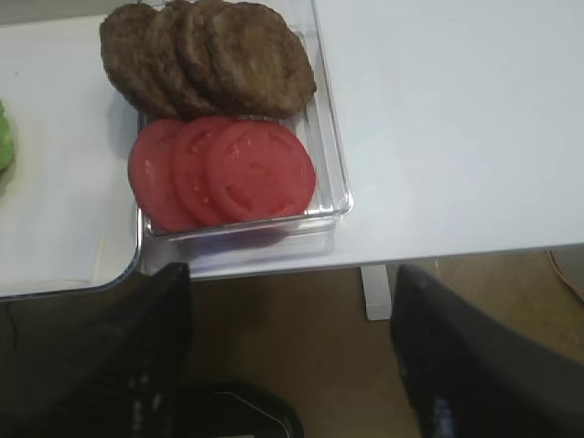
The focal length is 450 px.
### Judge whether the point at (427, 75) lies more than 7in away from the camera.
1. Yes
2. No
1

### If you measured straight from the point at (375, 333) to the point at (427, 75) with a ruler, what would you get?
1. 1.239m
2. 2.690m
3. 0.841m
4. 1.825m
3

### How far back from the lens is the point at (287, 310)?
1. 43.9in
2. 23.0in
1

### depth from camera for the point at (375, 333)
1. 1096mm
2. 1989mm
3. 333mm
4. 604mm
1

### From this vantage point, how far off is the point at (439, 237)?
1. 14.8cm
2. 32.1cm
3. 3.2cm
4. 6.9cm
2

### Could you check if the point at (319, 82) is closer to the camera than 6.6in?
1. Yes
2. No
2

